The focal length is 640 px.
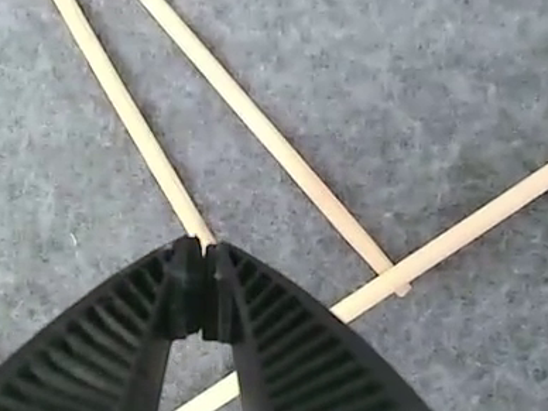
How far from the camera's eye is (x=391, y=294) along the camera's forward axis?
0.177 meters

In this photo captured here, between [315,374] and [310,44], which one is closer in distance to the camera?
[315,374]

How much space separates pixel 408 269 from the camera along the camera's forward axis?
174mm

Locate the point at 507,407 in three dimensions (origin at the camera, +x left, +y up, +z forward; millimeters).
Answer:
(-61, -53, 175)

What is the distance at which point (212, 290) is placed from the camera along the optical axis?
0.126 metres

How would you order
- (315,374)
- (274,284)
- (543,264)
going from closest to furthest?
(315,374) → (274,284) → (543,264)

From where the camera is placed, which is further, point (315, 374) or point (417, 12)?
point (417, 12)

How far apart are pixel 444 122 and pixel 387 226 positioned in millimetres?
33

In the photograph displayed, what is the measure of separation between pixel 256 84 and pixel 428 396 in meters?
0.097

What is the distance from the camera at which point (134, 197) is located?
183mm

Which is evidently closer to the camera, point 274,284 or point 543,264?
point 274,284

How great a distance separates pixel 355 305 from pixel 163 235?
0.057 metres

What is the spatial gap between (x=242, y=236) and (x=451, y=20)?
0.277ft

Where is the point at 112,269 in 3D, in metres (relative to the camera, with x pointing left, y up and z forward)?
(0.046, -0.018, 0.183)

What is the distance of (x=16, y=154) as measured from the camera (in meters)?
0.185

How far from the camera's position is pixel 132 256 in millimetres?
182

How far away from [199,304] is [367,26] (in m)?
0.097

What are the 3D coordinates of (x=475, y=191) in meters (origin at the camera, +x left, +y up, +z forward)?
(-0.055, 0.004, 0.176)

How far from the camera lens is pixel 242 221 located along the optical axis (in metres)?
0.181

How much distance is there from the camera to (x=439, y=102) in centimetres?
17.7

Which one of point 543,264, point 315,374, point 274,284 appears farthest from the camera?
point 543,264

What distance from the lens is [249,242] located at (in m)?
0.180

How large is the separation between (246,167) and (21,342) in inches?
3.20
